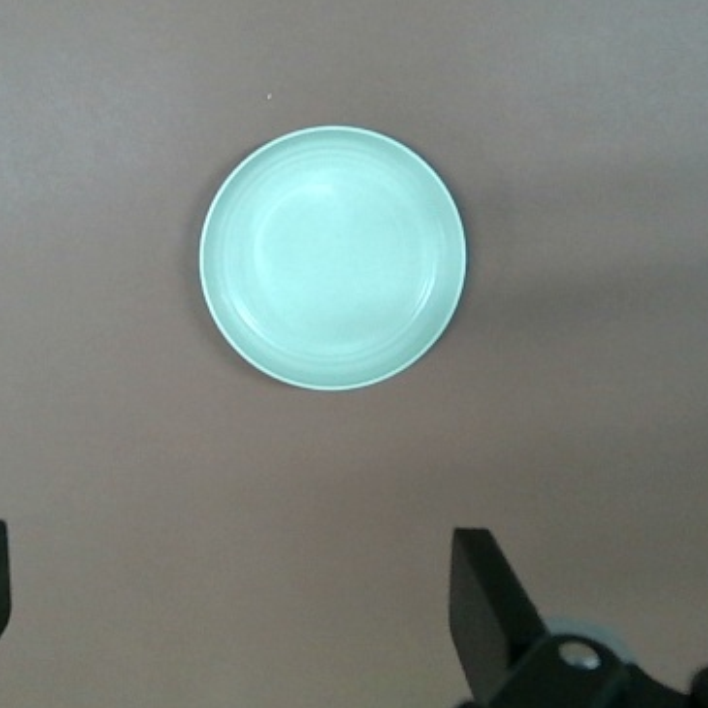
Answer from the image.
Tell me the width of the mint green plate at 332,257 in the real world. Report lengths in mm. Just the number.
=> 181
